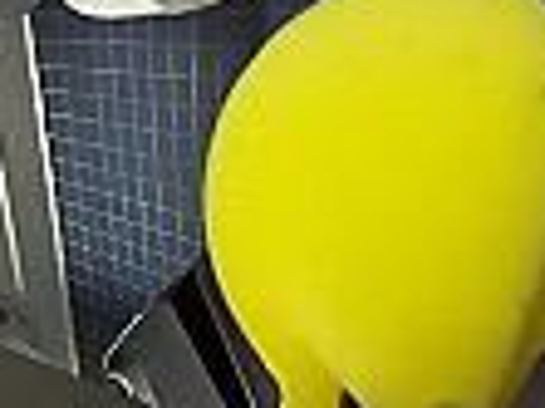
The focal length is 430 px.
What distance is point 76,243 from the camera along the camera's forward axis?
3.630ft

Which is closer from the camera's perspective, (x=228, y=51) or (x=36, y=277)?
(x=228, y=51)

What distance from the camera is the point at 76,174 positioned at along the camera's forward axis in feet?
3.394

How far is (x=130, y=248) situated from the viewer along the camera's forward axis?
987 millimetres

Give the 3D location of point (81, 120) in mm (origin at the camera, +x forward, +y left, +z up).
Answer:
(974, 412, 181)

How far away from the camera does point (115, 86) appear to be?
0.884 m

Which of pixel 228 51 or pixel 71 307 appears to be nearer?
pixel 228 51

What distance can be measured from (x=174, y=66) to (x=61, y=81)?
0.348 m

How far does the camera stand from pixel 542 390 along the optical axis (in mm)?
272

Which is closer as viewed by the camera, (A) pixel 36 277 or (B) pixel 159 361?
(B) pixel 159 361

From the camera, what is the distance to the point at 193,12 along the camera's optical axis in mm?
731

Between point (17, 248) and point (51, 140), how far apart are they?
0.270 meters

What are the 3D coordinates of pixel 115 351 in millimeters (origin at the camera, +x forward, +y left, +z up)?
(597, 210, -199)

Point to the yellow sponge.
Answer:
(414, 208)

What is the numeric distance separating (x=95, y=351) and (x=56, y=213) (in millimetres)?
384

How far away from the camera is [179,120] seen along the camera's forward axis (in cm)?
80.3

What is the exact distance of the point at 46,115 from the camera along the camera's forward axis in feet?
3.429

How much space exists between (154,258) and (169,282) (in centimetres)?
6.1
